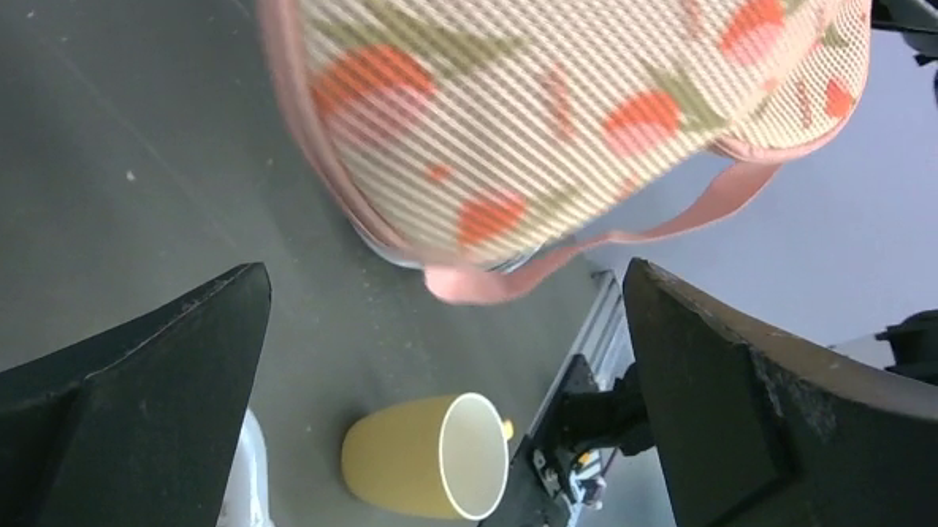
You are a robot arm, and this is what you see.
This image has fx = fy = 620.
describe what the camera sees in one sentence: Two dark gripper fingers frame a dark grey work surface with a floral-patterned, pink-trimmed bag at the top, a yellow cup on its side, and part of a white object at the lower left.
Sighting down the gripper, is the bag at 558,7 within 2.9 centimeters of that line? Answer yes or no. No.
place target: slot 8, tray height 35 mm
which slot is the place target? slot 8
How much more must the gripper move forward for its fingers to be level with the bag at 558,7, in centimeters? Roughly is fine. ~5 centimeters.
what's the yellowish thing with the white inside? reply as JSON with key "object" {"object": "cup"}
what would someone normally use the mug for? It's normally used for holding drinks.
